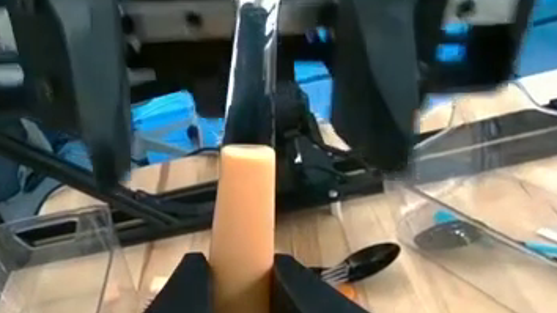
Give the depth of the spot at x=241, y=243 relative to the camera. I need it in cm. ~9.6 cm.
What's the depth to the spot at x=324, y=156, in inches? ~24.5 in.
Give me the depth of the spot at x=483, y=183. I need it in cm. ~57.6 cm.
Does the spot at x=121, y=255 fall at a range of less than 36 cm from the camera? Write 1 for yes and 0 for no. 0
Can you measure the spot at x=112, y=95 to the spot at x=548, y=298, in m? ~0.439 m.
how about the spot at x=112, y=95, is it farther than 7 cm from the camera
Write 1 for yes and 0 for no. 1
